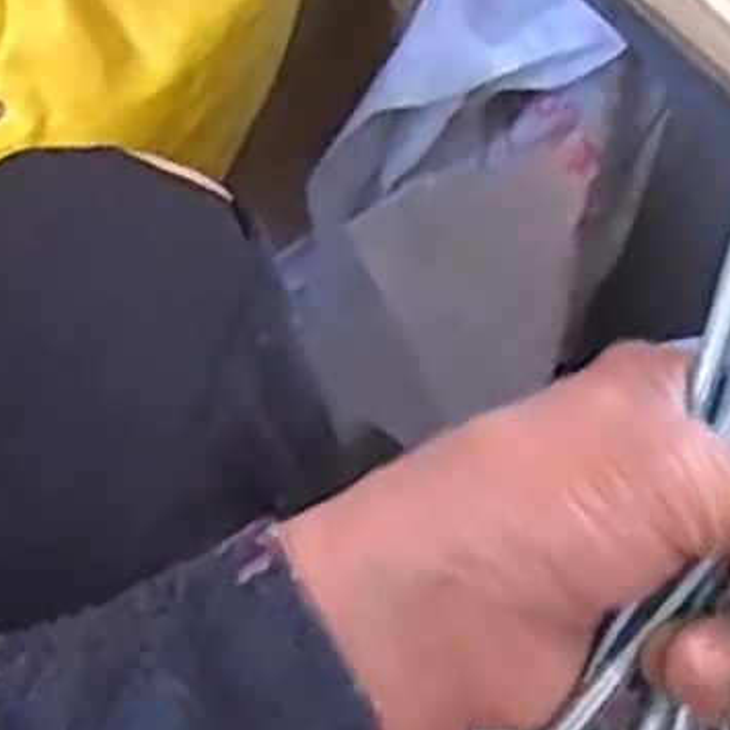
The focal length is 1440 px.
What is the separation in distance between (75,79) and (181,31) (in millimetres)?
40

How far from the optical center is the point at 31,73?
1.535ft

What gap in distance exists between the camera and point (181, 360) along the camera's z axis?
0.364 m

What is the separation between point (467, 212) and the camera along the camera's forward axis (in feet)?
2.064

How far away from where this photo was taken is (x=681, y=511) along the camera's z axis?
0.284m

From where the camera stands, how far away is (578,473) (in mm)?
286

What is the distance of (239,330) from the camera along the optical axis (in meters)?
0.367

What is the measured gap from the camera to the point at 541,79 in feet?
1.815

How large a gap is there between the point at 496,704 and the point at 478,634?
1.7cm

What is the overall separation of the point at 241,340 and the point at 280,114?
9.40 inches

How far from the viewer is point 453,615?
290 millimetres

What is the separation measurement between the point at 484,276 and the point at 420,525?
0.349 meters

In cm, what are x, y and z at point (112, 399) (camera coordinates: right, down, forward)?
(-6.3, 0.9, 35.9)

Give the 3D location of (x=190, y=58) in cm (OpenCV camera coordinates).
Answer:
(-5.9, -10.4, 48.1)

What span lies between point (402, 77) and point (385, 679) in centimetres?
33.0

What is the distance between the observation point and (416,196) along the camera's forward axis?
2.087 feet

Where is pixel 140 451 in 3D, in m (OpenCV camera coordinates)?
(-0.057, 0.022, 0.367)
